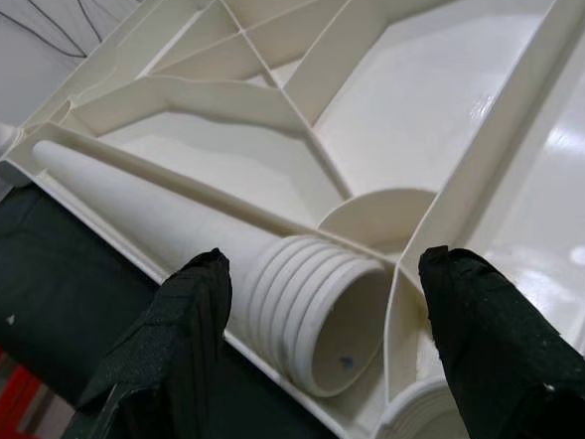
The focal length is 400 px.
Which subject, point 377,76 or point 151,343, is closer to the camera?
point 151,343

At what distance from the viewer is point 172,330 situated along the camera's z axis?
0.067 metres

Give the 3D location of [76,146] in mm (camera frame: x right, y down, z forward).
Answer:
(-190, -64, 342)

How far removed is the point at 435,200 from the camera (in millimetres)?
127

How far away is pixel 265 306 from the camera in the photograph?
12.9 cm

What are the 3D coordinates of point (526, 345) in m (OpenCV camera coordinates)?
(0.037, 0.020, 0.062)

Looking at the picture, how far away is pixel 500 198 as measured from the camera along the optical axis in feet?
0.476

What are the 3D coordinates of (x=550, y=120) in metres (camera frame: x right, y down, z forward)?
(0.100, -0.038, 0.153)

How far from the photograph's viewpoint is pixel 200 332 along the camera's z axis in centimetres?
7.6

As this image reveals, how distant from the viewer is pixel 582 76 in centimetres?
15.8

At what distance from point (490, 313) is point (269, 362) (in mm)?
84

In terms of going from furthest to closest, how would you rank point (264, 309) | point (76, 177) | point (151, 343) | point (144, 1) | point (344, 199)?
1. point (144, 1)
2. point (76, 177)
3. point (344, 199)
4. point (264, 309)
5. point (151, 343)

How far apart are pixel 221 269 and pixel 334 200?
92mm

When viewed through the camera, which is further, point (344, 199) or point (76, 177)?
point (76, 177)

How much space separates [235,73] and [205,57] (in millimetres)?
26

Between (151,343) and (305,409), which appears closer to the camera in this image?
(151,343)

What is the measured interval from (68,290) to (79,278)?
0.037 feet

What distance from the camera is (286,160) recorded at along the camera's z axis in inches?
8.27

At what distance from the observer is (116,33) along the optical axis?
41.6 centimetres

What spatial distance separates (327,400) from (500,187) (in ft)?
0.329

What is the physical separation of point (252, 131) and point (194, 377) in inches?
7.48

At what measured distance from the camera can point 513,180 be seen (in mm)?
147

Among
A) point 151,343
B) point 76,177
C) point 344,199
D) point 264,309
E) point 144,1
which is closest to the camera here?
point 151,343
